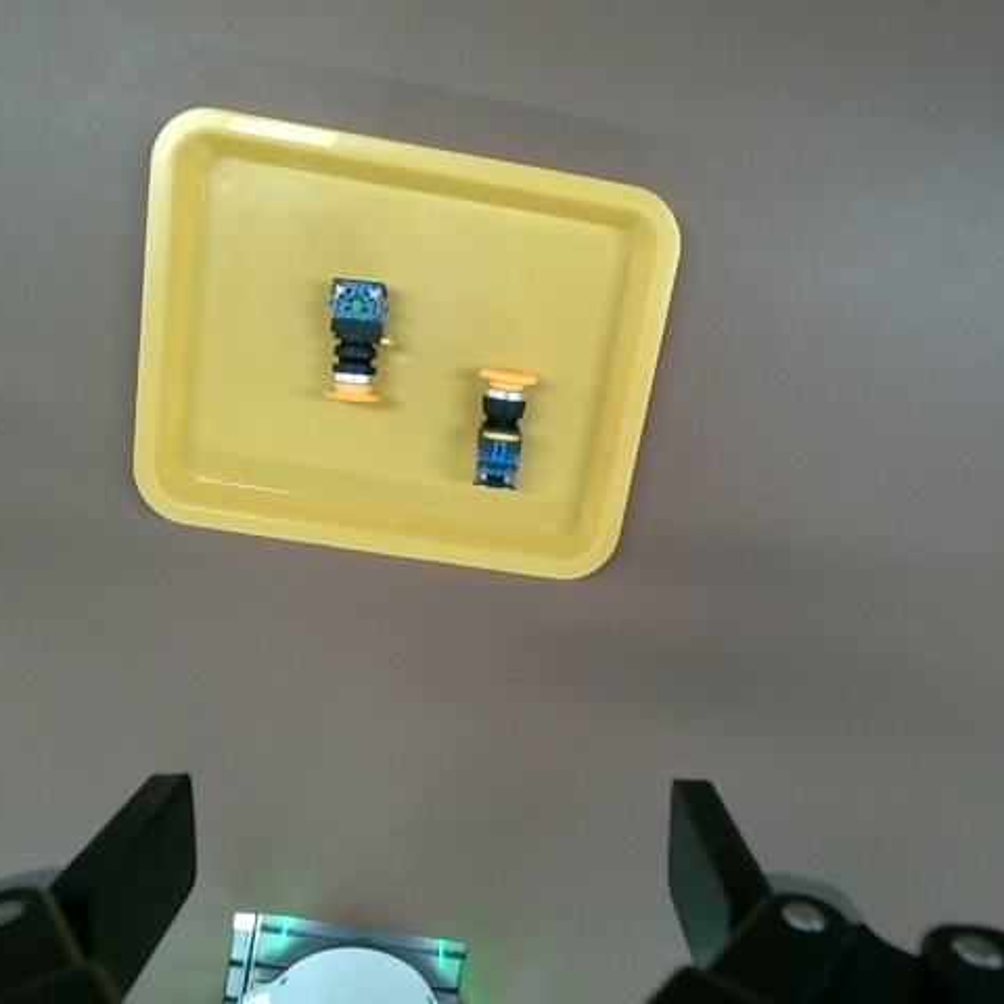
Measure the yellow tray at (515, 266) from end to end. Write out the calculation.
Physical size ≈ 33.1 cm
Edges: (144, 306), (647, 395)
Size in pixels = √((647 − 144)² + (395 − 306)²) = 511 px
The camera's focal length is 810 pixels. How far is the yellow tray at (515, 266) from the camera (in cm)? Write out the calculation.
Distance from the camera = focal length × physical size / size in pixels = 810 × 33.1 / 511 = 52.5 cm
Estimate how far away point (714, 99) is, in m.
0.518
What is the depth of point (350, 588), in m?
0.598
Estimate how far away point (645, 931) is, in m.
0.690
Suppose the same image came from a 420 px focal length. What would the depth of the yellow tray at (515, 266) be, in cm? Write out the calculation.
Distance from the camera = focal length × physical size / size in pixels = 420 × 33.1 / 511 = 27.2 cm
